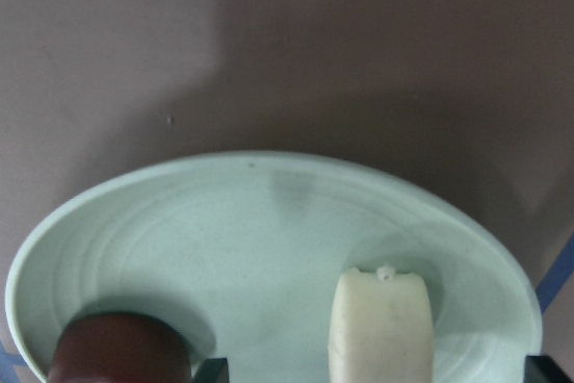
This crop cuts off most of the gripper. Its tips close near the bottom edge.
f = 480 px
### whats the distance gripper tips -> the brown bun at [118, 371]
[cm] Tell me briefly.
approx 9.4 cm

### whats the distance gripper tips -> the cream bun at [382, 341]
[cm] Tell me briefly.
approx 0.9 cm

